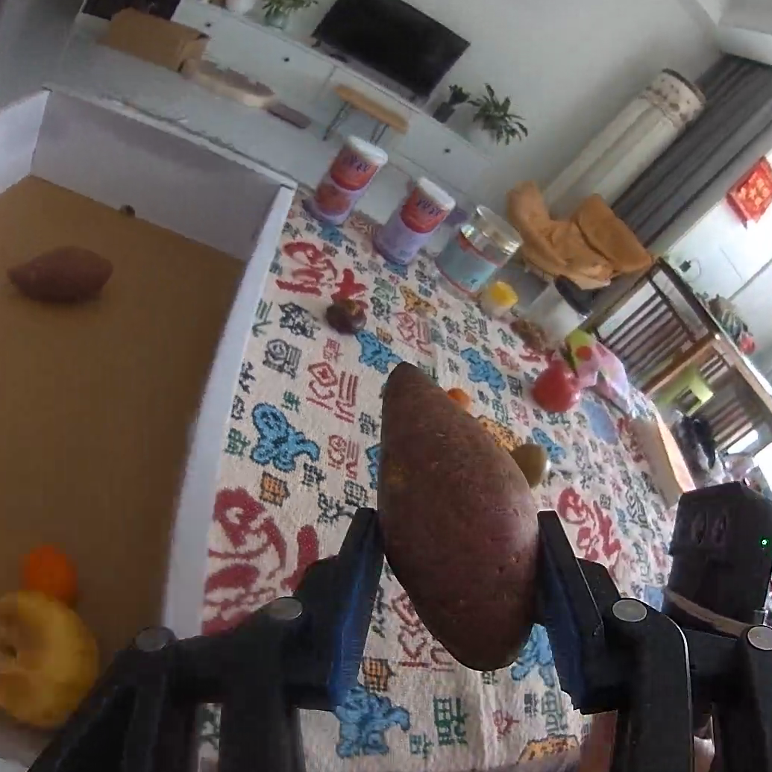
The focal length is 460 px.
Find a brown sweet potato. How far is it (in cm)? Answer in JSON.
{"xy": [457, 510], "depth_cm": 10.1}
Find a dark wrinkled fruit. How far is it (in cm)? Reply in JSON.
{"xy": [68, 274], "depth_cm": 24.6}
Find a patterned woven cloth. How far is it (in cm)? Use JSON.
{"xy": [424, 726], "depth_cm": 26.1}
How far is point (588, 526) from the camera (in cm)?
54.4
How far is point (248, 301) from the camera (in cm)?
26.6
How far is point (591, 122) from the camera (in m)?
2.63
